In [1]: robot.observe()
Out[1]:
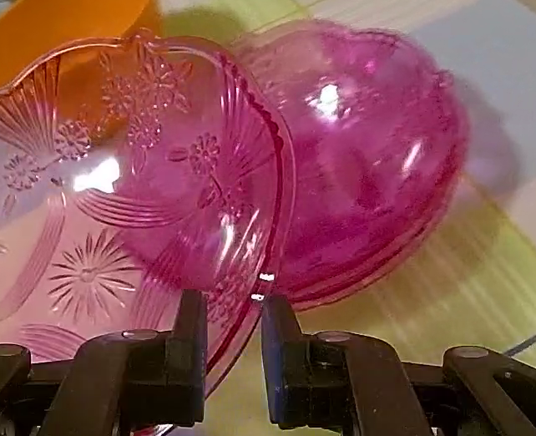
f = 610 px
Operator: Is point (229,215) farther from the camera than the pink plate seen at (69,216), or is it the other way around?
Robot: pink plate seen at (69,216)
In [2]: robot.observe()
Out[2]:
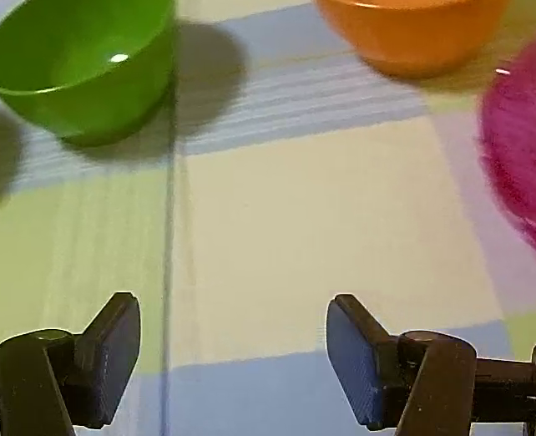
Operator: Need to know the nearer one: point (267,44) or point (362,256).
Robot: point (362,256)
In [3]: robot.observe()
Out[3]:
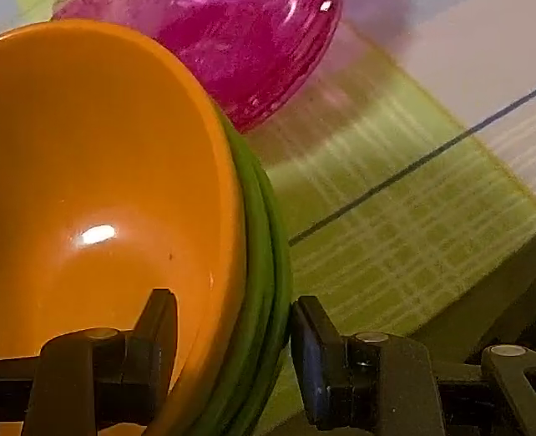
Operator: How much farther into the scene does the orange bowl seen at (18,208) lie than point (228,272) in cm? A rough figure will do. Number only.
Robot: 8
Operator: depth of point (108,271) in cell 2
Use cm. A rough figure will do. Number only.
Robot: 37
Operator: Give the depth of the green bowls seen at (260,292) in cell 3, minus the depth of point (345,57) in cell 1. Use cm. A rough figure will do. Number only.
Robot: -23
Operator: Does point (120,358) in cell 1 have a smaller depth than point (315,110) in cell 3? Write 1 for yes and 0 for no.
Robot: 1
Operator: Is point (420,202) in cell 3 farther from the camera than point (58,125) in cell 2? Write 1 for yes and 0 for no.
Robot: 0
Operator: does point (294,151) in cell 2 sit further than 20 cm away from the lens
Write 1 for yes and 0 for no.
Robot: 1
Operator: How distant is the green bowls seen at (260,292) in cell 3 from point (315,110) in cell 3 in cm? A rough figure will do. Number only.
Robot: 23
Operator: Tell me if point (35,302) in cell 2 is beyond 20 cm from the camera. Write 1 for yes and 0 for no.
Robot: 1
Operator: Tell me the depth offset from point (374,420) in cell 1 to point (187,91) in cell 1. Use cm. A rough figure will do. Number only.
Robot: 13
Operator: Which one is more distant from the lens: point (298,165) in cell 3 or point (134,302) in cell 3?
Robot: point (298,165) in cell 3
